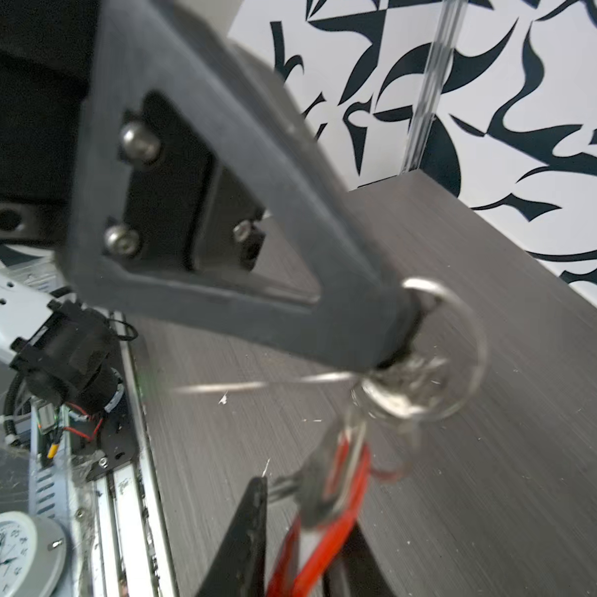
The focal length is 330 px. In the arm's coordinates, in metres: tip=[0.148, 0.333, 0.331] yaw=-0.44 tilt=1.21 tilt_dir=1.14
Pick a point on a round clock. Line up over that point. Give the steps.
Round clock: pixel (6, 560)
Where the gripper would land: (301, 591)
Offset right in the image ≈ -0.268 m
Offset up in the image ≈ 0.021 m
Image right, in the arm's axes = (cos(yaw), sin(yaw)) = (cos(-0.44), sin(-0.44)) = (0.905, -0.426)
Image up, in the arm's axes = (-sin(yaw), cos(yaw)) = (0.426, 0.905)
Move = offset right × image right + offset up × image up = -0.268 × (0.905, -0.426) + 0.021 × (0.426, 0.905) = (-0.234, 0.133) m
New position = tip + move = (0.148, 0.333) + (-0.234, 0.133) = (-0.086, 0.466) m
Distance to move = √((-0.234)² + 0.133²) = 0.269 m
Lined up to begin with (within 0.02 m)? 0.269 ≥ 0.02, so no
